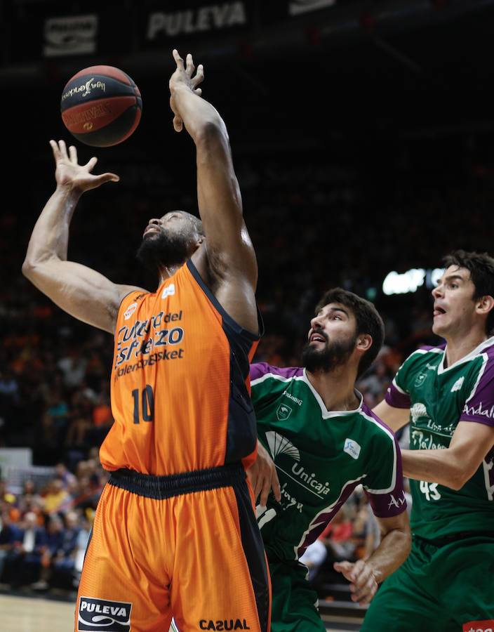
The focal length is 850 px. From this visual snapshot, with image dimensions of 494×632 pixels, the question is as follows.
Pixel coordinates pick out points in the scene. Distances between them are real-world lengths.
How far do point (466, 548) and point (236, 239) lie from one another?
1.87 m

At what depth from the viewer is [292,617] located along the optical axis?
354 cm

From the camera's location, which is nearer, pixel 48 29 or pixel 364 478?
pixel 364 478

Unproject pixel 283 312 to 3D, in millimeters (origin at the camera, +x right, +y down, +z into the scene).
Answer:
(745, -80, 17547)

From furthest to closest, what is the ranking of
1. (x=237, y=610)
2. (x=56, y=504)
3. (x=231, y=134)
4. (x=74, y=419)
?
1. (x=231, y=134)
2. (x=74, y=419)
3. (x=56, y=504)
4. (x=237, y=610)

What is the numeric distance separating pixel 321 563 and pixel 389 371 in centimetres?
467

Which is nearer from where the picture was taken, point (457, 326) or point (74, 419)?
point (457, 326)

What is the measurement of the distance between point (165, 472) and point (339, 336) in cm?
122

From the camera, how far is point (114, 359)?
3264 millimetres

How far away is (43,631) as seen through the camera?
8.01 meters

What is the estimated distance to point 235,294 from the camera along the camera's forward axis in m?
3.05

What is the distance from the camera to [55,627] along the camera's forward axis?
8219 mm

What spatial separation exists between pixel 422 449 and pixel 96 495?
808 centimetres

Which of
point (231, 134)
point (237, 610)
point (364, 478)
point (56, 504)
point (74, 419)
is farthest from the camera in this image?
point (231, 134)

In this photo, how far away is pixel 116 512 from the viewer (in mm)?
2998

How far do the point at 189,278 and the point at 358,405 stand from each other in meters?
1.16

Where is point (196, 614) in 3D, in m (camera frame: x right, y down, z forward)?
(-0.17, 0.99, 2.83)

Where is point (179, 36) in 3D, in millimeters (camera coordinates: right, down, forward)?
(-1397, -5756, 17562)

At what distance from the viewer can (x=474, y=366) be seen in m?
4.04

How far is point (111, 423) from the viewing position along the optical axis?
14336 mm

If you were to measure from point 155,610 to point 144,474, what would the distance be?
46 cm

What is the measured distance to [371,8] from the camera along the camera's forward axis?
50.6ft

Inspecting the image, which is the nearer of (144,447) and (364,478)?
(144,447)
